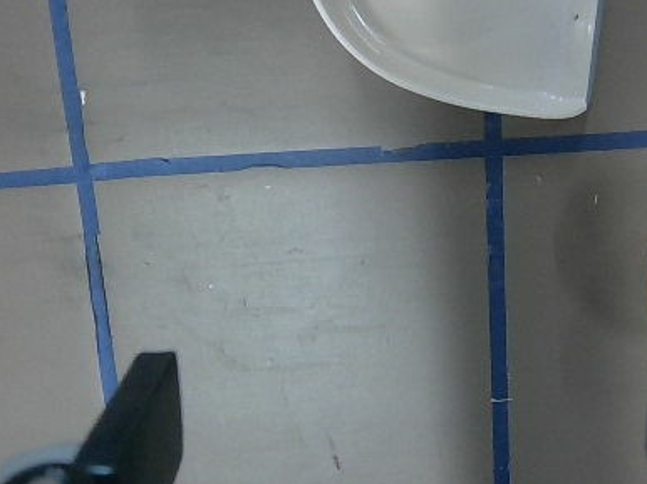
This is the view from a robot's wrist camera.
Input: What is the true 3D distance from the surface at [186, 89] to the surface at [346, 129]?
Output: approx 0.092 m
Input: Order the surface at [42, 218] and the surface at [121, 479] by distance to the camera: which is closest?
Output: The surface at [121, 479] is in front.
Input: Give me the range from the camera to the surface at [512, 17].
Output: About 0.412 m.
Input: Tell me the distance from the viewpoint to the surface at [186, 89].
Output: The camera is 0.433 m from the surface at [186, 89].
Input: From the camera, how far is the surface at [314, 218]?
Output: Around 0.443 m.
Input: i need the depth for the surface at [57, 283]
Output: 0.454 m.
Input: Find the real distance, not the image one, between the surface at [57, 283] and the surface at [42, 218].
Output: Just about 0.039 m.
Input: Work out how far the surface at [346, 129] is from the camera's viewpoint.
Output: Estimated at 0.433 m.
